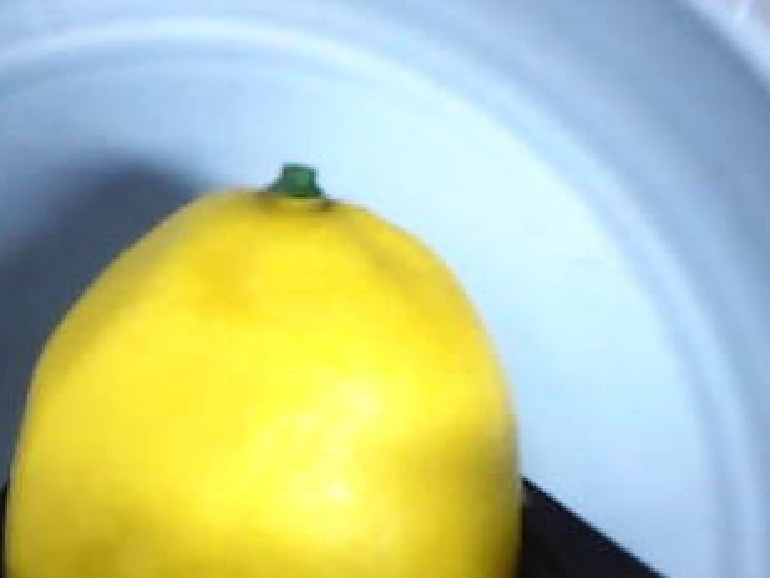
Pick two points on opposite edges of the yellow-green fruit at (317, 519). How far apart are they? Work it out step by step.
Real size ~ 4.7 cm
Endpoints: (8, 519), (517, 519)
Size in the image = 517 - 8 = 509 px
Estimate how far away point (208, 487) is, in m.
0.091
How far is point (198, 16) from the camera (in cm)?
19.1
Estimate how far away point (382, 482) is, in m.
0.093
